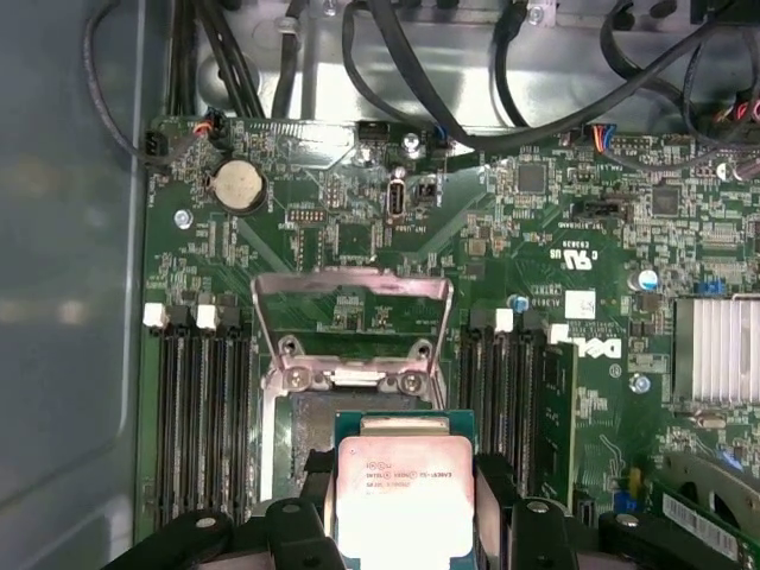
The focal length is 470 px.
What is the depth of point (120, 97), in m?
0.182
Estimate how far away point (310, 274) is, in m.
0.199
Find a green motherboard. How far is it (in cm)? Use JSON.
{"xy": [544, 232], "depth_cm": 20.2}
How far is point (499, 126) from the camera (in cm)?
21.5
